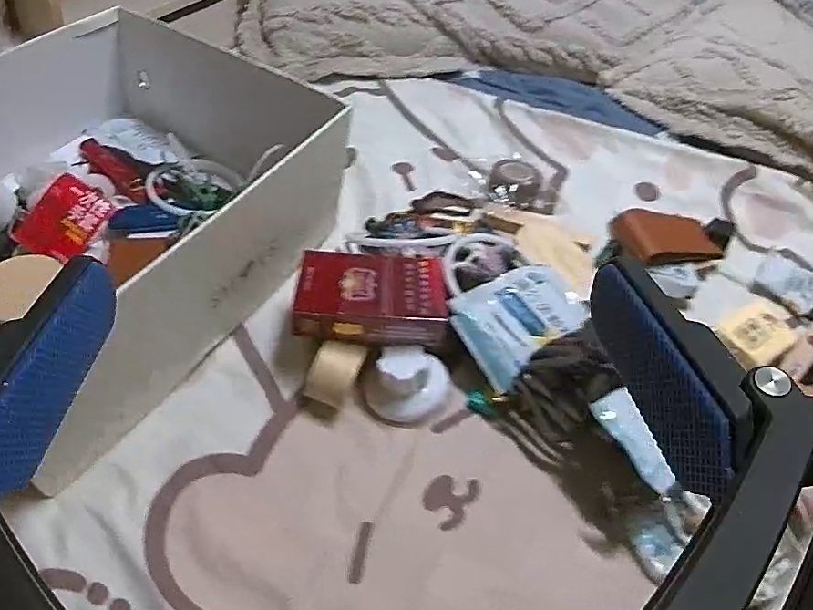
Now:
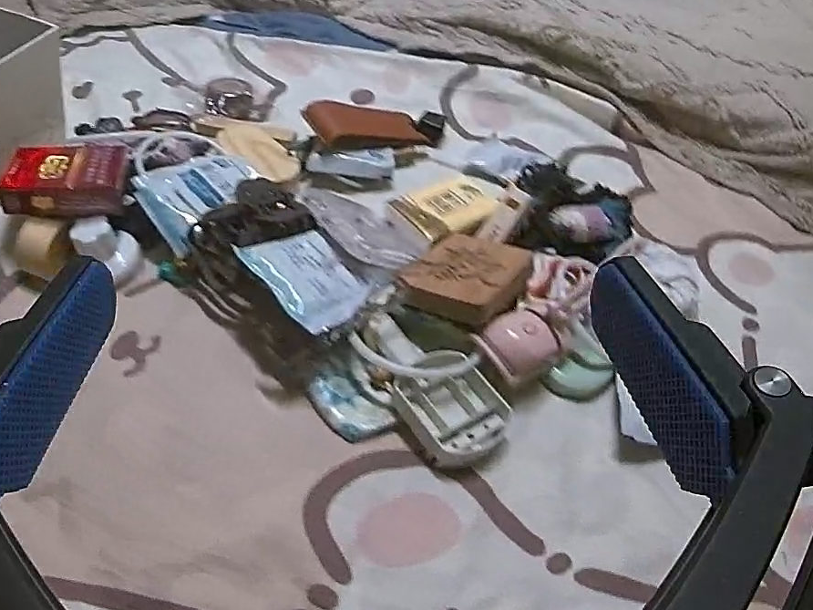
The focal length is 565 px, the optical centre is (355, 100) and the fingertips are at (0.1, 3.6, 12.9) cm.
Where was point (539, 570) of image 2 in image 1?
out of view
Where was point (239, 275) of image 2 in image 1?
[579, 426]
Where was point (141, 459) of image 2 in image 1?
out of view
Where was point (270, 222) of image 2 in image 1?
[616, 369]
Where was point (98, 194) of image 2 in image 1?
[420, 325]
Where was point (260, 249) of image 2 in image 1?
[610, 401]
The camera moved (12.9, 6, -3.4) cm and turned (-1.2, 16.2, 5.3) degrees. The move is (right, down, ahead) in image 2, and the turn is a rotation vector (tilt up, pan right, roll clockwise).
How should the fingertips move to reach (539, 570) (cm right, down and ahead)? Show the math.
In image 1: out of view, so can't triangulate
Estimated depth ≈ 18.1 cm
Right of the camera ≈ 8.4 cm
Down from the camera ≈ 21.6 cm
From the fingertips = (right, down, depth) − fingertips = (8.4, 21.6, 18.1) − (0.1, 3.6, 12.9) = (8.3, 18.0, 5.2) cm
If I closed now, would that point be between the fingertips? no
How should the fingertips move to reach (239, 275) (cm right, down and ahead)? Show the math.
In image 1: (579, 426)
Lens distortion: too large to triangulate
Estimated depth ≈ 31.4 cm
Right of the camera ≈ -6.8 cm
Down from the camera ≈ 10.3 cm
From the fingertips = (right, down, depth) − fingertips = (-6.8, 10.3, 31.4) − (0.1, 3.6, 12.9) = (-6.9, 6.7, 18.5) cm
If I closed now, would that point be between the fingertips? no
